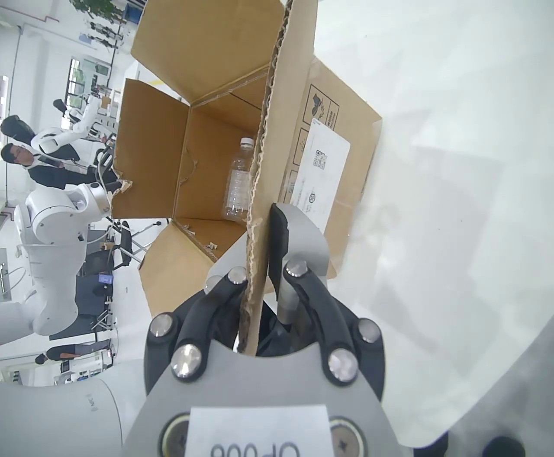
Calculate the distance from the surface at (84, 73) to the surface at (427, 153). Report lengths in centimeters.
758.6 centimeters
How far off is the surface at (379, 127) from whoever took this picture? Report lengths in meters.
0.279 meters
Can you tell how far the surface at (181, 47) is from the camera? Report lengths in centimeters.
23.3 centimeters
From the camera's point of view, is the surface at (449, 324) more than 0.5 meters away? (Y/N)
N
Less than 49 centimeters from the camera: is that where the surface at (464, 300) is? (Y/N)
Y
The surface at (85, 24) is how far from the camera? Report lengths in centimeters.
417.5 centimeters
